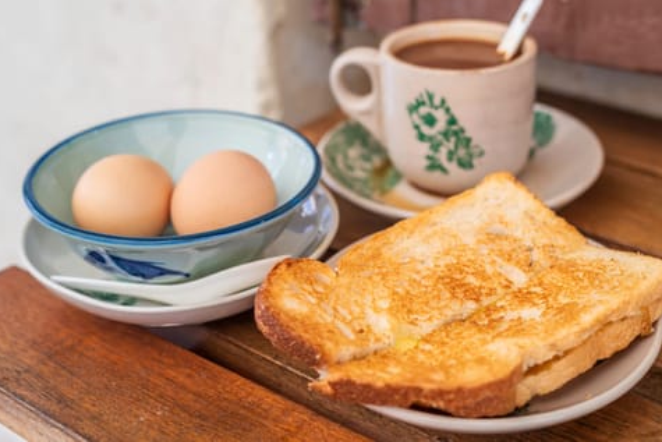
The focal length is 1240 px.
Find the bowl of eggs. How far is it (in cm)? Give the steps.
Position in the image: (173, 191)
Opposite edges: (28, 205), (318, 177)
Span in pixels = sqrt((318 - 28)^2 + (205 - 177)^2) = 291 px
Physical span: about 13.0 cm
Depth = focal length * physical span / span in pixels = 1240 * 13.0 / 291 = 55.4 cm
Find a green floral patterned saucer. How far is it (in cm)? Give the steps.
Position in the image: (399, 198)
Opposite edges: (324, 176), (602, 156)
Span in pixels = sqrt((602 - 324)^2 + (176 - 156)^2) = 279 px
Physical span: about 14.7 cm
Depth = focal length * physical span / span in pixels = 1240 * 14.7 / 279 = 65.3 cm
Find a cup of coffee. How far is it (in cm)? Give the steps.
Position in the image: (445, 101)
Opposite edges: (331, 71), (533, 123)
Span in pixels = sqrt((533 - 331)^2 + (123 - 71)^2) = 209 px
Physical span: about 10.3 cm
Depth = focal length * physical span / span in pixels = 1240 * 10.3 / 209 = 61.1 cm
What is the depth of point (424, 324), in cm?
47.9
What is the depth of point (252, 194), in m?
0.547
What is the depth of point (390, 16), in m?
0.784
